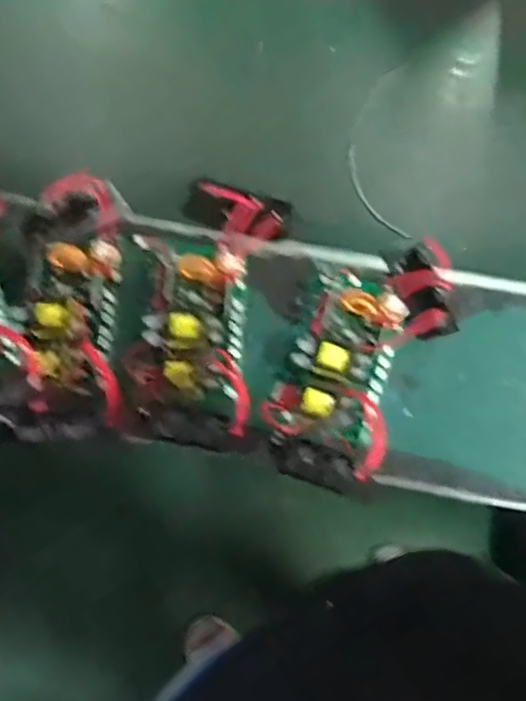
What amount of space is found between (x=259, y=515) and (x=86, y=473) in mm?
351

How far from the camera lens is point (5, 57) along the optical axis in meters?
1.287

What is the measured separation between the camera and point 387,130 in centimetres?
120.1

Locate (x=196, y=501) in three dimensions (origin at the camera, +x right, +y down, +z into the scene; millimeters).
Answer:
(-133, 300, 1244)

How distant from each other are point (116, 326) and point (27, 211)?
0.565 ft

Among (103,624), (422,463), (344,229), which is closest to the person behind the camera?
(422,463)

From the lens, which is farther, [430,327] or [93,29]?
[93,29]

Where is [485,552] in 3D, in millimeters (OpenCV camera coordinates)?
(423, 383, 1183)

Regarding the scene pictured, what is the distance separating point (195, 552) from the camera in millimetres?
1216

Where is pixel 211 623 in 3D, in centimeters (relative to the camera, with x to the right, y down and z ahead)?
(-9.6, 51.2, 118.1)

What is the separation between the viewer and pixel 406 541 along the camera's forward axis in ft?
4.045

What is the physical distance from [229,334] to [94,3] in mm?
848

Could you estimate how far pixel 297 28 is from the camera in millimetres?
1127

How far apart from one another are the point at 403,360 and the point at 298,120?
65.9cm

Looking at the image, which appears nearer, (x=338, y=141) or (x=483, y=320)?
(x=483, y=320)

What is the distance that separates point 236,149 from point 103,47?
336mm

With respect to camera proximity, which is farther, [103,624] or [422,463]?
[103,624]

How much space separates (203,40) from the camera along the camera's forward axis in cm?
119.9

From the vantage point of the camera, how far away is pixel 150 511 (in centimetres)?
120.6

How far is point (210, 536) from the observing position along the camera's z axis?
1.235m

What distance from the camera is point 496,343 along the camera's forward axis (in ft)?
2.505

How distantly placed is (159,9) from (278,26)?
238 mm

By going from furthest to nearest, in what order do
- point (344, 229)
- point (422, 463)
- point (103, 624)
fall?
point (344, 229)
point (103, 624)
point (422, 463)
